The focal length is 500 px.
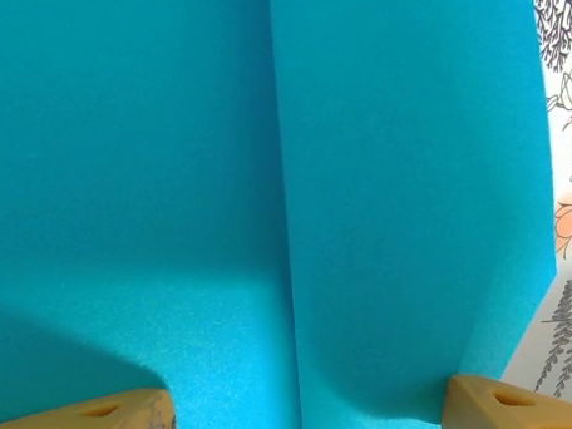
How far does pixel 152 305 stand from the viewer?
82 millimetres

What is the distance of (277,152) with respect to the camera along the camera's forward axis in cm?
8.4

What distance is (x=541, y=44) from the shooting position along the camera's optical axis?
0.366 feet

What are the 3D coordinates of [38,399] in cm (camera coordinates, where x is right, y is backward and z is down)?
(-3.9, -7.7, 2.9)

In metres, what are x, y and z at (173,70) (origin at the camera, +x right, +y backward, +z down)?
(-0.016, -0.073, -0.021)

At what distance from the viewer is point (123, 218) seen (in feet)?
0.25

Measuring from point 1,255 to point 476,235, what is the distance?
0.08 meters

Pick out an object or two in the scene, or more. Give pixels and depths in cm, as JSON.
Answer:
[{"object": "paper", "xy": [208, 143], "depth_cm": 7.8}]

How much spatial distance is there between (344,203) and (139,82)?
3.9 centimetres

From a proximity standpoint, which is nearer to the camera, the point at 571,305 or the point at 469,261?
the point at 469,261

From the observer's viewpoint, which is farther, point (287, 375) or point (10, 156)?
point (287, 375)

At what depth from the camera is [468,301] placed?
0.312 ft

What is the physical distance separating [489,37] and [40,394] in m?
0.10

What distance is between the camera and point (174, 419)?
3.57 inches

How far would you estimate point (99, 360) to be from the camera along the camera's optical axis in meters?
0.08

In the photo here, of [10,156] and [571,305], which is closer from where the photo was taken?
[10,156]

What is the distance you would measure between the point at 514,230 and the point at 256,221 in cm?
5.0

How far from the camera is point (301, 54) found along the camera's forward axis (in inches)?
3.13
